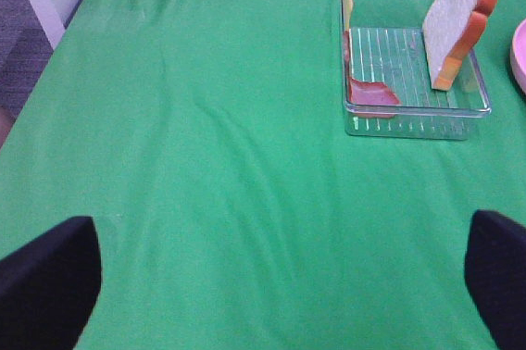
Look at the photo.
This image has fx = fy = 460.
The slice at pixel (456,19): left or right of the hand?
Right.

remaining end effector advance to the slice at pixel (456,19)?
36.3 cm.

